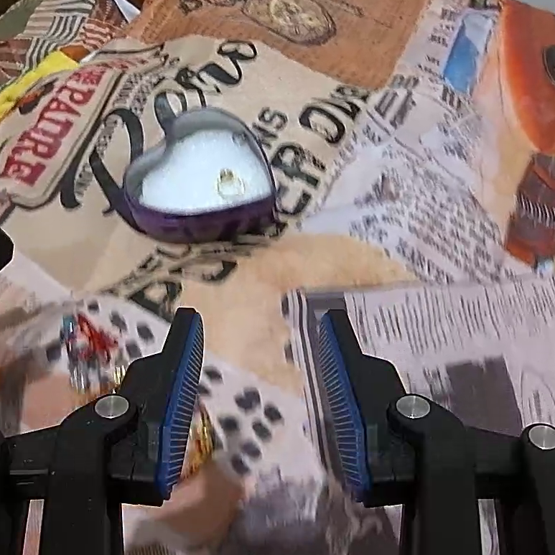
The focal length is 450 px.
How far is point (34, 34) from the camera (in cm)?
94.0
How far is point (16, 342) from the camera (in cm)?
20.2
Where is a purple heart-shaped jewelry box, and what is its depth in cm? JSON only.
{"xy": [235, 220], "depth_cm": 28.7}
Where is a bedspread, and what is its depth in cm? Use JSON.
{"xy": [462, 162], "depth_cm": 38.9}
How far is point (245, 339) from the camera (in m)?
0.22
